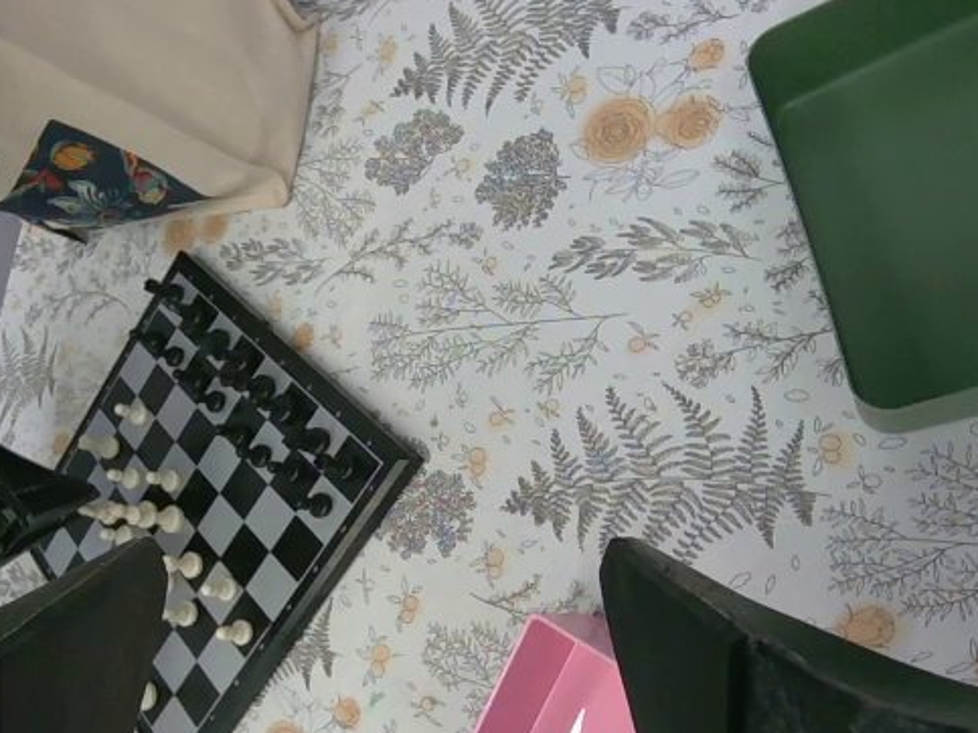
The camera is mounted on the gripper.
Want the tiny black chessmen at pixel (254, 470) closer to the image centre? Push it from which side, right or left?
Answer: Left
In pixel coordinates where y counts downward from the top row, which of the tiny black chessmen at pixel (254, 470) or the white pawn at pixel (237, 632) has the larger y value?
Answer: The white pawn
Turn the image upside down: which of the white pawn at pixel (237, 632) or the tiny black chessmen at pixel (254, 470) would now appear lower?
Answer: The tiny black chessmen
